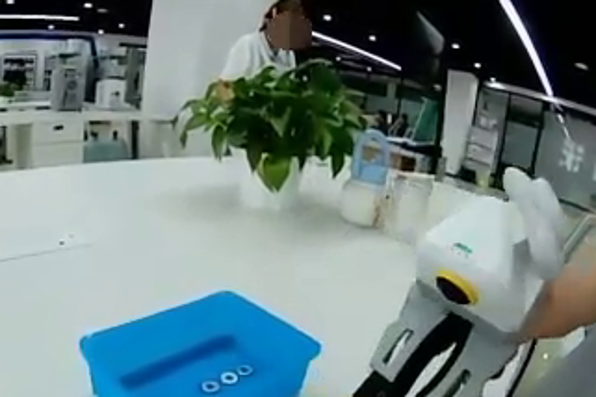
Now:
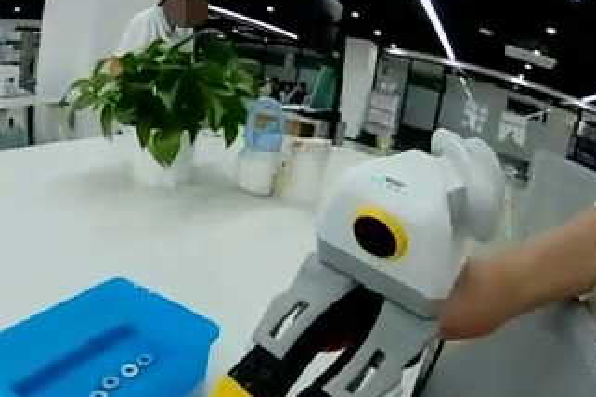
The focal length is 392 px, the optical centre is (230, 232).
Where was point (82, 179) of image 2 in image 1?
[190, 195]
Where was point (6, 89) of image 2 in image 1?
[111, 103]
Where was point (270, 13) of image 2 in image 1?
[372, 43]
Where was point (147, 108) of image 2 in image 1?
[258, 133]
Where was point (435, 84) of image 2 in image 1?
[533, 121]
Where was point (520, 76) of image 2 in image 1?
out of view
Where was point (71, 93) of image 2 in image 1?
[183, 113]
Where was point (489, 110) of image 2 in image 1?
[585, 149]
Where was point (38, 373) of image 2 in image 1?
[142, 370]
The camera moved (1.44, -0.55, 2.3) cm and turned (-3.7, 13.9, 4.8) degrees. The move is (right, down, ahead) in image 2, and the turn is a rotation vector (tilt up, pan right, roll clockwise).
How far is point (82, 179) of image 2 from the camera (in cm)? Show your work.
Match in image 1: (190, 195)
Lens distortion: too large to triangulate
Depth by eye ~ 81.3 cm
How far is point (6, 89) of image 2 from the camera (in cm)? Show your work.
Match in image 1: (111, 103)
Lens distortion: too large to triangulate
Depth by eye ~ 275.5 cm
